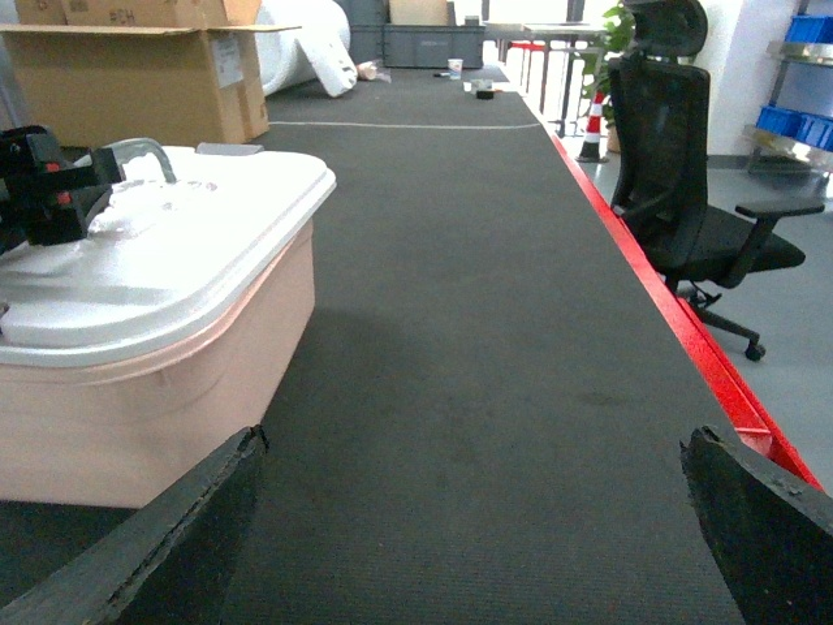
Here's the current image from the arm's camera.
What's the sideways correction so the jaws line up with the box located at (156,391), in inches?

Maybe 5.9 in left.

I want to know how far the box located at (156,391) is from the camera. Give it in inches.

It's 10.5 in away.

At what distance from the camera does the handle located at (137,151) appear, in inches?

Around 15.0 in.

What direction, left or right, puts the gripper in line with the handle located at (137,151)?

Confirmed: left.

